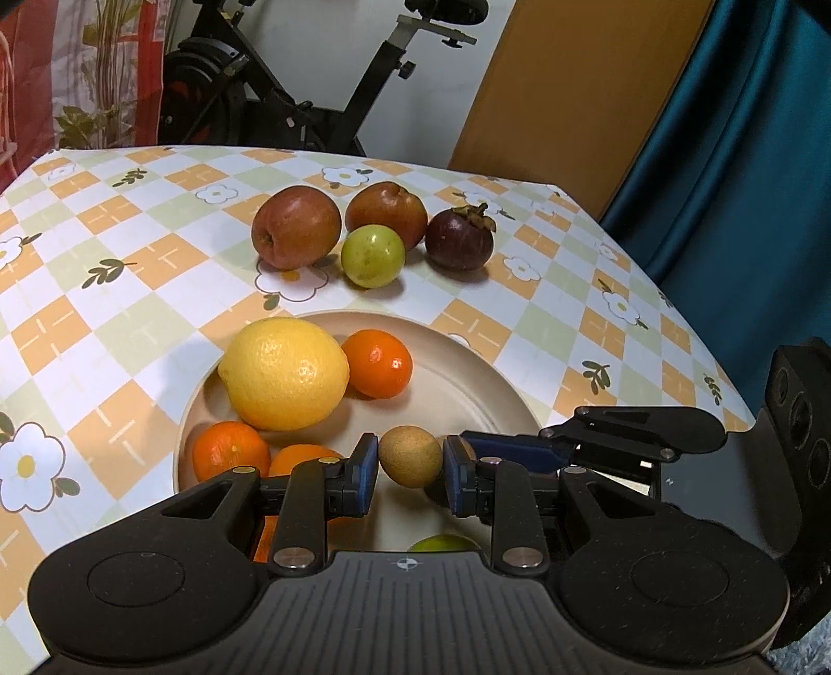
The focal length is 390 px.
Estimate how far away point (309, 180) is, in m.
0.375
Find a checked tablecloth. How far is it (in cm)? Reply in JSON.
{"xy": [104, 312], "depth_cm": 19.7}
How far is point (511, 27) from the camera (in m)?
0.443
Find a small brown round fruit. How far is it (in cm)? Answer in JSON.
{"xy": [411, 456], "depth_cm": 13.6}
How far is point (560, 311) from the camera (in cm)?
34.6
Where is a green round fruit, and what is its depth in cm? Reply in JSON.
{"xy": [373, 256], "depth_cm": 26.0}
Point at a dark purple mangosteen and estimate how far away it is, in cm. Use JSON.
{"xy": [460, 239], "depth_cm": 29.8}
